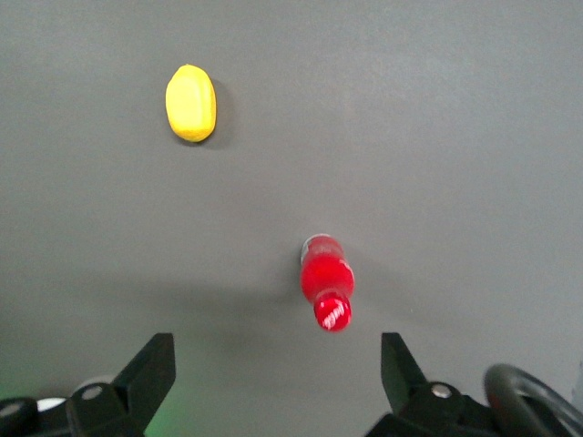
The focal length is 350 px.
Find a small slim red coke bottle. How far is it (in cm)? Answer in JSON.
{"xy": [326, 277], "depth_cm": 29.9}
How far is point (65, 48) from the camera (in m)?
0.406
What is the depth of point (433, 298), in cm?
44.9
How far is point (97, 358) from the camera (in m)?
0.462
